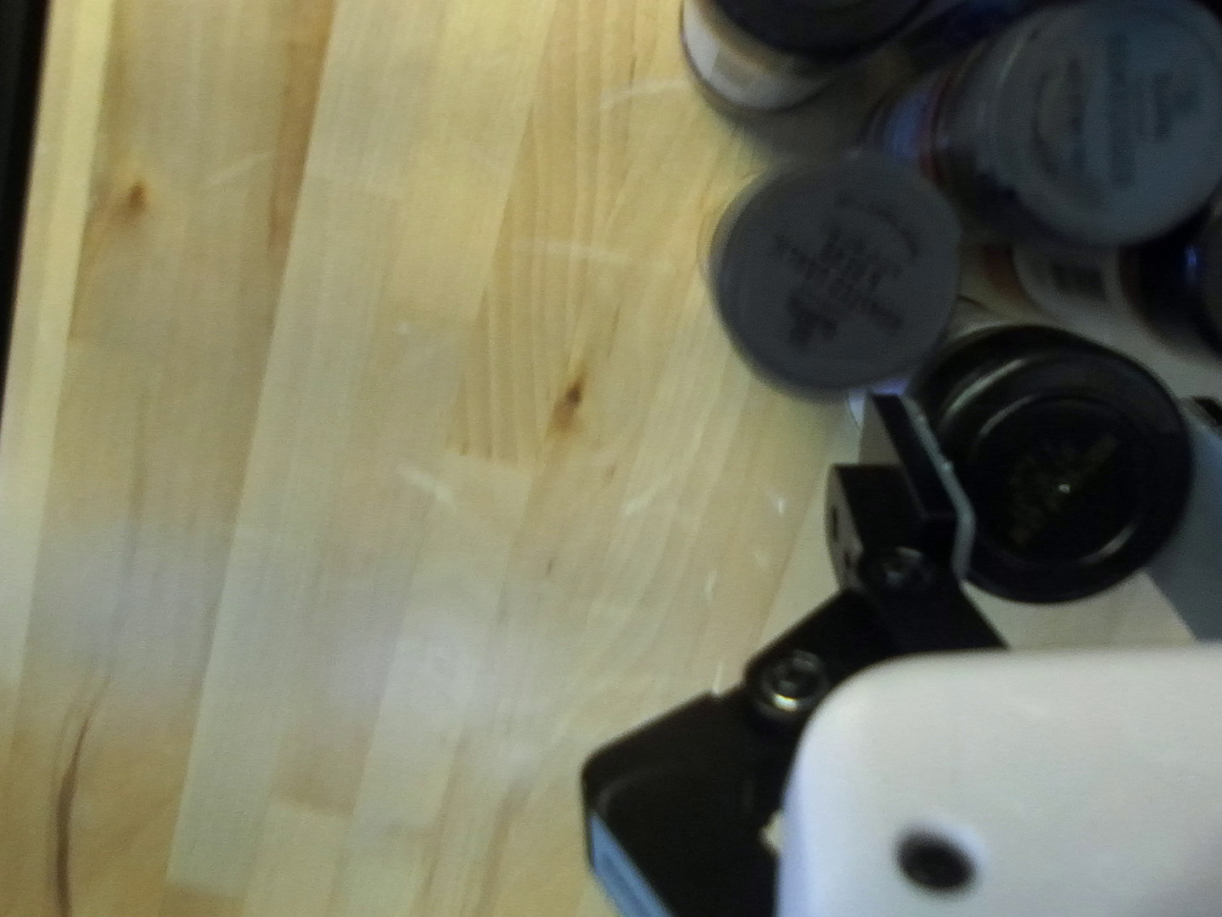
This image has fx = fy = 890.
An arm moving in from the image's right side grabs the first object it reaches horizontally. Which is it, the black-lidded jar at (1054, 466) or the grey-lidded jar at (836, 272)?
[A] the grey-lidded jar [B] the black-lidded jar
B
Looking through the back of a transparency of this image, is the grey-lidded jar at (836, 272) on the right or left of the black-lidded jar at (1054, 466)?
[A] right [B] left
A
